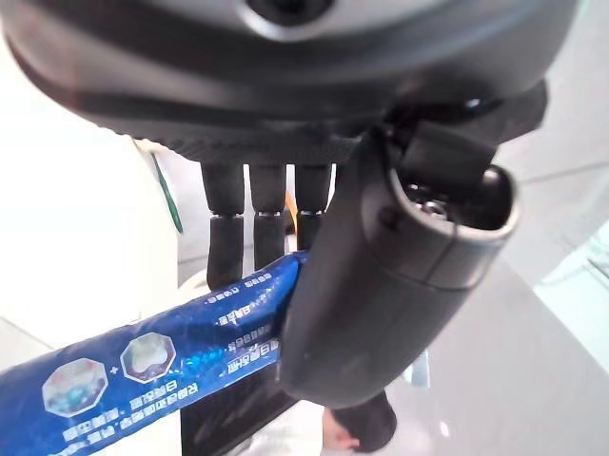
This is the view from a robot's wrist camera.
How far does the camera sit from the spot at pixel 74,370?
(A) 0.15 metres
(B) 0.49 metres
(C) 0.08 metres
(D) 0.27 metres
(C) 0.08 metres

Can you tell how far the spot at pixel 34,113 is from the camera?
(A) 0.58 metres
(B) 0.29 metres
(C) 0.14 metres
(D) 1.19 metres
(B) 0.29 metres

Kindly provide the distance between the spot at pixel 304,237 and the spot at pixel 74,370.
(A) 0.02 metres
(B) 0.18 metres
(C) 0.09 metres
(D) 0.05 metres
(C) 0.09 metres

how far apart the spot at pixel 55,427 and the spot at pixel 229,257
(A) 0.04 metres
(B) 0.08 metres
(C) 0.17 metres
(B) 0.08 metres

